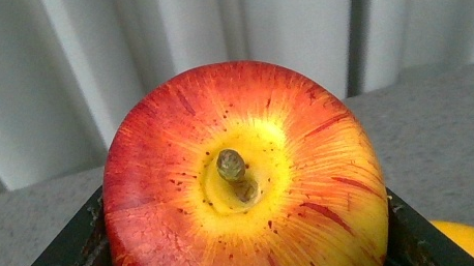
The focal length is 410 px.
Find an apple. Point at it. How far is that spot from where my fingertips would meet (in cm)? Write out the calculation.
Where the fingertips would meet: pixel (231, 190), depth ~ 10.2 cm
Apple: pixel (247, 210), depth ~ 7.8 cm
Ahead = object depth - fingertip depth = 7.8 - 10.2 = -2.4 cm
Right of the fingertips ~ 0.1 cm
Down from the fingertips ~ -0.1 cm
Total distance = sqrt(ahead**2 + right**2 + down**2) = sqrt((-2.4)**2 + 0.1**2 + (-0.1)**2) = 2.4 cm
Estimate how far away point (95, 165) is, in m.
0.426
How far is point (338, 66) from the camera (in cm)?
39.1
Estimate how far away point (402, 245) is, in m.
0.075
